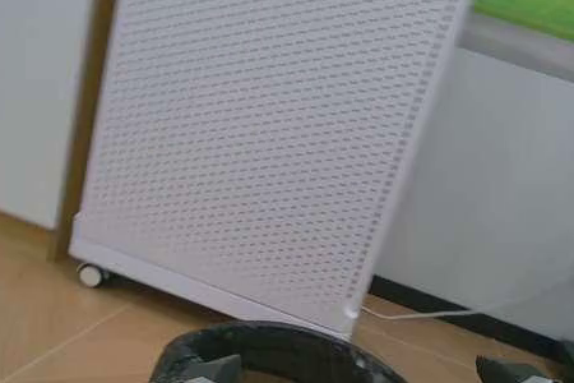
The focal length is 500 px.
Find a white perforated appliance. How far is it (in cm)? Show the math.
Position in the image: (276, 63)
Endpoints: (105, 77), (419, 137)
Apparent size = sqrt((419 - 105)^2 + (137 - 77)^2) = 320 px
True size ≈ 54.6 cm
Depth = focal length * true size / apparent size = 500 * 54.6 / 320 = 85.3 cm
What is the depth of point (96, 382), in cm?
72.4
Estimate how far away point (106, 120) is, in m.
0.874
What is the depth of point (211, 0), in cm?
79.7
